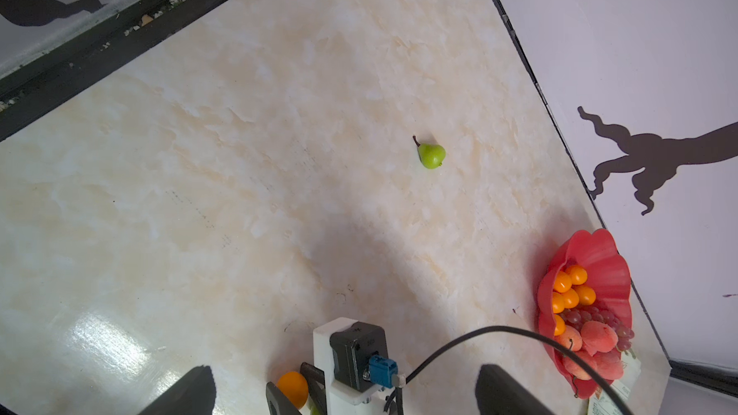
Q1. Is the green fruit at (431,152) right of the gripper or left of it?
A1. right

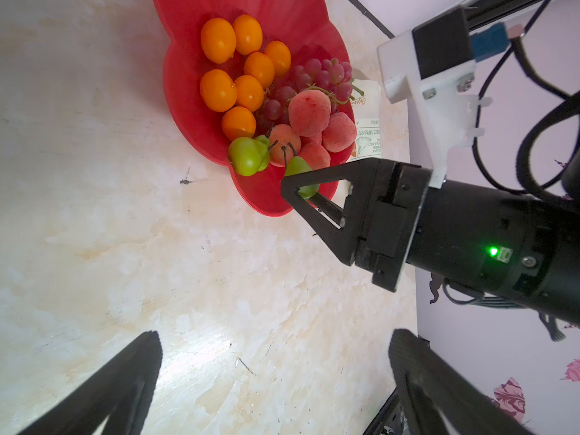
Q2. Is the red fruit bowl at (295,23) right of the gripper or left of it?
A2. right

